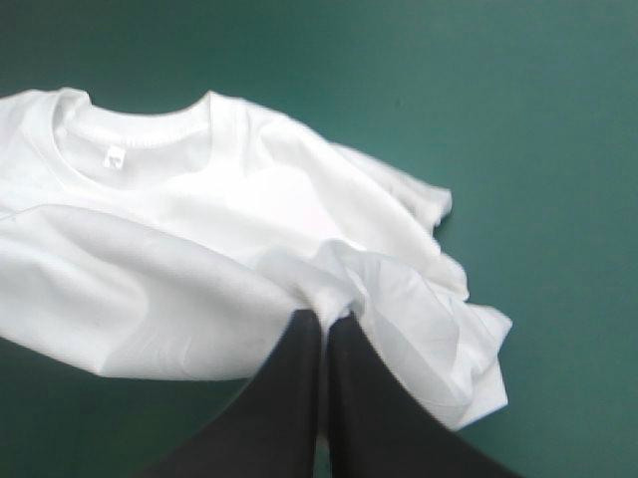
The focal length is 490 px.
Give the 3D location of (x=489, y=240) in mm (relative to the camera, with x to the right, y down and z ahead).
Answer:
(107, 15, 307)

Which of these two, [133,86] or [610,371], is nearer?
[610,371]

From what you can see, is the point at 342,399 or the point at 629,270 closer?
the point at 342,399

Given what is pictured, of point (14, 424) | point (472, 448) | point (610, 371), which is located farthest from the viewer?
point (14, 424)

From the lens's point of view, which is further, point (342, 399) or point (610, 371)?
point (610, 371)

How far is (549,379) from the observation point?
282 millimetres

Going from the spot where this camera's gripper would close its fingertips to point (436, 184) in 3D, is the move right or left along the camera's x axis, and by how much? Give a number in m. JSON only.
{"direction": "right", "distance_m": 0.076}

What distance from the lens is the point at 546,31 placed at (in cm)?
32.6

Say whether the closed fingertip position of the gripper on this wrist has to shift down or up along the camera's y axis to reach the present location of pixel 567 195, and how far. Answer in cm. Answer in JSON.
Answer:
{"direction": "up", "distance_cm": 4.5}

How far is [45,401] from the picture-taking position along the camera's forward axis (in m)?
0.362

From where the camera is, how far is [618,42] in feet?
1.024

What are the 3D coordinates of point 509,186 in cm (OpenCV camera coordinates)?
(12.1, -1.8, 31.1)

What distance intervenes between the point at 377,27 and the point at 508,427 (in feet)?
0.912

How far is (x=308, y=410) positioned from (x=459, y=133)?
281 millimetres

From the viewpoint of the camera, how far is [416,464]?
61 mm

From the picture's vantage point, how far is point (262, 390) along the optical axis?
0.082m

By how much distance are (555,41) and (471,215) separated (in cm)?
12.8

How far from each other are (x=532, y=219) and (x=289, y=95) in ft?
0.624

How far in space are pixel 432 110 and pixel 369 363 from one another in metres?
0.273

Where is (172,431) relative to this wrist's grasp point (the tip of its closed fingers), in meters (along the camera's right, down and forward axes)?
(-0.097, 0.111, 0.207)

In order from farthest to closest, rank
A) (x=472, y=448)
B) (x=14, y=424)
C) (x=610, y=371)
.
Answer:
(x=14, y=424)
(x=610, y=371)
(x=472, y=448)

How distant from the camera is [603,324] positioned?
28.0 centimetres

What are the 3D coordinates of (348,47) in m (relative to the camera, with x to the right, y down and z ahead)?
(0.023, -0.125, 0.364)

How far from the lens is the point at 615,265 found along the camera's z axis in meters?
0.286

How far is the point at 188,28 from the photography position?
1.336 ft

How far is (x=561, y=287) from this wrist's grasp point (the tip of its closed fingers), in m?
0.220

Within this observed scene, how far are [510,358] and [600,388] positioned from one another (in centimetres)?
4.8
